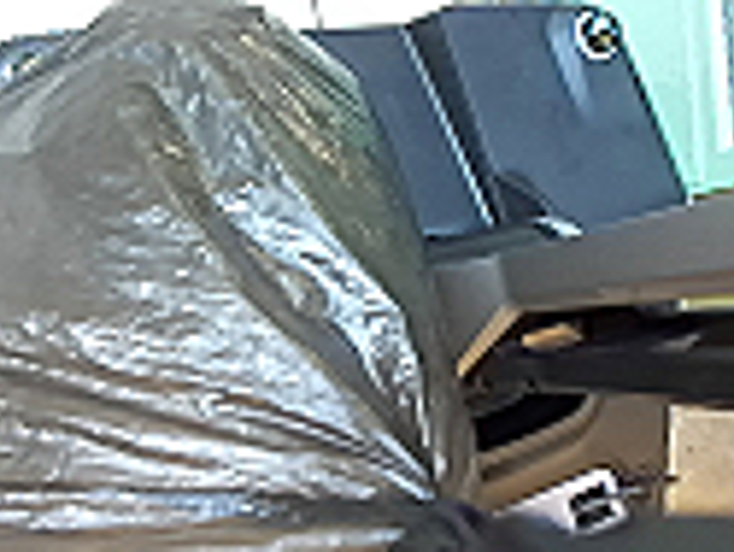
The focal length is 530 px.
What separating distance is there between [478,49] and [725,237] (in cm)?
42.3

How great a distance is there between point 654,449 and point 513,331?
0.858ft

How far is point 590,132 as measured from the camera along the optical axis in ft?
1.850

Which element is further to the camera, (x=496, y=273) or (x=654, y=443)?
(x=654, y=443)

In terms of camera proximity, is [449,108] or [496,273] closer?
[496,273]

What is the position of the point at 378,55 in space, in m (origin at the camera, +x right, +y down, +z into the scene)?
(0.011, -0.229, 0.554)

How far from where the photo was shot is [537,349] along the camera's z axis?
0.277m

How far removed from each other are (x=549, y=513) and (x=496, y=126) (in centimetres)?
35.5

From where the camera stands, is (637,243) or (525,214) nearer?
(637,243)

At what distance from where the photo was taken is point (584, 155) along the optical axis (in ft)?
1.817

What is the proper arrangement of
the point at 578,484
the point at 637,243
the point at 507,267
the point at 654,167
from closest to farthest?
the point at 637,243
the point at 507,267
the point at 578,484
the point at 654,167

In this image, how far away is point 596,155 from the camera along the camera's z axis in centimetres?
55.9

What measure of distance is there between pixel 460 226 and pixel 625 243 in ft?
1.023

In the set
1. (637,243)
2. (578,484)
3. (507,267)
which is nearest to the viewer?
(637,243)

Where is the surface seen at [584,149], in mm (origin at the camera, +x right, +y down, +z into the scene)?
(220, -129, 555)

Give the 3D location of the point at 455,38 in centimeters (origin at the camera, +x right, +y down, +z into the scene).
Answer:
(8.7, -23.6, 53.4)

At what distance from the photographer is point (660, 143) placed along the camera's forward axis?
1.952ft

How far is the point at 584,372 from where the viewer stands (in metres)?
0.253

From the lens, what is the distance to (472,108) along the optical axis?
1.726 feet

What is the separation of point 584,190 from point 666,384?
36.0cm

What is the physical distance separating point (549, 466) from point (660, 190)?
0.316 meters

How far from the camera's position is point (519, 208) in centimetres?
51.7

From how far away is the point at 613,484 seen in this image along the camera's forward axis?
48.4 cm
